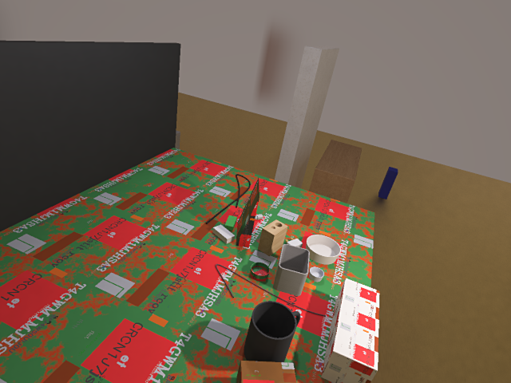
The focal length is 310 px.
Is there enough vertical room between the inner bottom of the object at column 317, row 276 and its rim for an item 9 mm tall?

Yes

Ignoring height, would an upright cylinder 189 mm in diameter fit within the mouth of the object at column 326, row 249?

No

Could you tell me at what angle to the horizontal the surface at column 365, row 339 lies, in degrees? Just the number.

0

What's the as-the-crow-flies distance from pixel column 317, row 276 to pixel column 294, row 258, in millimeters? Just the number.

80

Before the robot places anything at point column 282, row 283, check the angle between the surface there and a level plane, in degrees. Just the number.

90

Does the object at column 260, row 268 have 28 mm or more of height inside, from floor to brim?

No

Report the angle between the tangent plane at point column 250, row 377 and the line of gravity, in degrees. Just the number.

90

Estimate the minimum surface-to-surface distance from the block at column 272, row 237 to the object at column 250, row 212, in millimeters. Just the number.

26

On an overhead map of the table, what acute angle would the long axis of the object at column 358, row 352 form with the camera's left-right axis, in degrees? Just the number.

69

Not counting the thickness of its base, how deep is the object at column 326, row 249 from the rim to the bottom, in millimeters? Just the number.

30

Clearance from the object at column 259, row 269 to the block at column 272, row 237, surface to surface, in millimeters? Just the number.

61

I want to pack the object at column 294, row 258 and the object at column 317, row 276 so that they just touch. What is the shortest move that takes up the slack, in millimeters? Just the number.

15

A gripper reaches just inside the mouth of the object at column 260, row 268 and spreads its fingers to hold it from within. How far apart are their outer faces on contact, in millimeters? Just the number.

49

